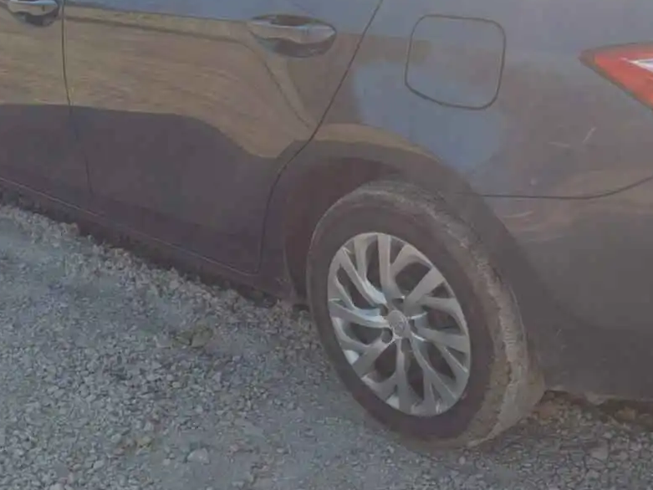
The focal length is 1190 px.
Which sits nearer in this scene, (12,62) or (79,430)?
(79,430)

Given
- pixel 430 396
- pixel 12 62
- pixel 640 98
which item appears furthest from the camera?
pixel 12 62

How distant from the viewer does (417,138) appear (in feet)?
9.53

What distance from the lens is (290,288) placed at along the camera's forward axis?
3.57 meters

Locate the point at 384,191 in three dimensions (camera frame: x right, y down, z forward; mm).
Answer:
(150, -139, 3056)

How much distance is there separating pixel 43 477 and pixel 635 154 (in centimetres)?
184

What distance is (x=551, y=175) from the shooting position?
2693 millimetres

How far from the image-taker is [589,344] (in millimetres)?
2818

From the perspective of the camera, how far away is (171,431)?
3496 millimetres

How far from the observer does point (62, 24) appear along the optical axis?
3920 mm

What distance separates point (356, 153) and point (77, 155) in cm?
136

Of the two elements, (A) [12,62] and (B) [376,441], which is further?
(A) [12,62]

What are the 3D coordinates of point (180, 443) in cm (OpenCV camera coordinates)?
(-41, 56, 344)

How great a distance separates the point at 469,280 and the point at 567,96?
550 millimetres

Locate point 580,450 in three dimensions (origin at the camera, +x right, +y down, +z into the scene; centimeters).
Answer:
(70, 56, 326)

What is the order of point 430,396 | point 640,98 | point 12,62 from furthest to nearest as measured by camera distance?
point 12,62 > point 430,396 > point 640,98

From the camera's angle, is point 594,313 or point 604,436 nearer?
point 594,313

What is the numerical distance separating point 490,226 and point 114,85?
1.49m

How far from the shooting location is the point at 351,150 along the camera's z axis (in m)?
3.09

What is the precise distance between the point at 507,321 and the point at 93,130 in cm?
168

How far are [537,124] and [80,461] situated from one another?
1616 mm

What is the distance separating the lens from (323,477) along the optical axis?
3252mm

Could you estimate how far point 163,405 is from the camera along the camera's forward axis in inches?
142
